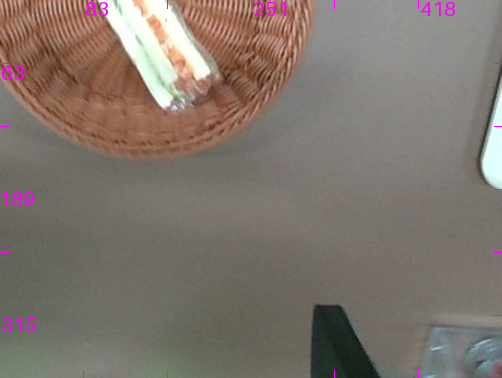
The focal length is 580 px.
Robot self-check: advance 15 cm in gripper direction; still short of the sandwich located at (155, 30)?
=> Yep.
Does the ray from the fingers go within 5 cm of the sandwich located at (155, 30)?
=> Nope.
